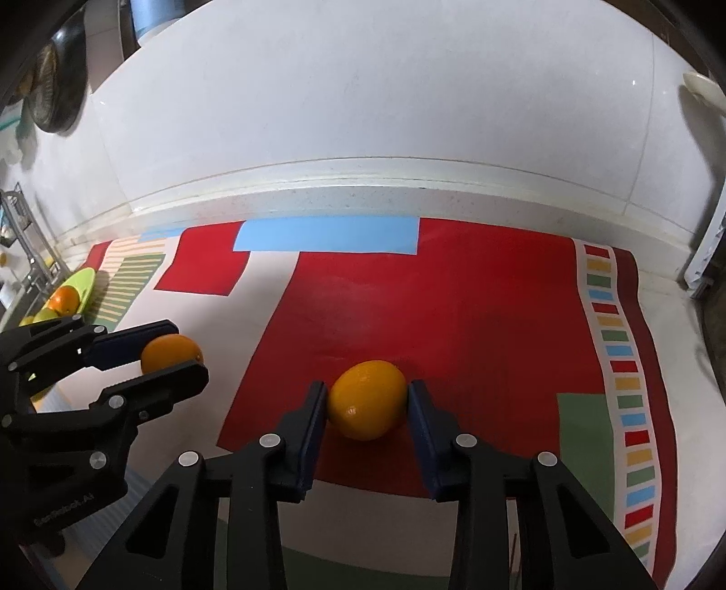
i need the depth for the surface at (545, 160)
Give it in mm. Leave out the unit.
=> 165
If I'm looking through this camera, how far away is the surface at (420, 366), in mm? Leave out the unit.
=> 144
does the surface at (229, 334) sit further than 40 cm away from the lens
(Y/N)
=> N
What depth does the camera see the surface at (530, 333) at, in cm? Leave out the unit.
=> 14.7
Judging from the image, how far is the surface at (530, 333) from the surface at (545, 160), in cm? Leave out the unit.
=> 14.2
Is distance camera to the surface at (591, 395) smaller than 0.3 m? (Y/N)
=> Y
